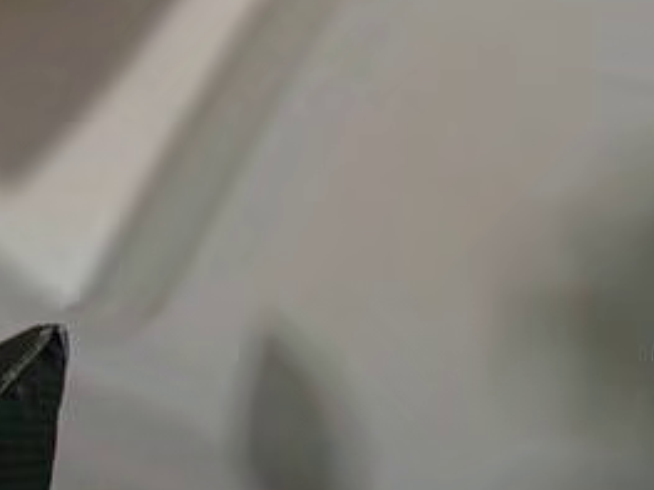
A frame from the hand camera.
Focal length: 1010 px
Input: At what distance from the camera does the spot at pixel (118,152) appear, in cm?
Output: 16.1cm
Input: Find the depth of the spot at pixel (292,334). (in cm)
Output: 15.6cm
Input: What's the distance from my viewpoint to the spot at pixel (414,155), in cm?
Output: 15.7cm
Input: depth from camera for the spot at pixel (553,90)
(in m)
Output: 0.149m
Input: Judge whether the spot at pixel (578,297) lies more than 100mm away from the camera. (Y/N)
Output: Y
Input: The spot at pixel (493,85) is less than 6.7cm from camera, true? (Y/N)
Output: N
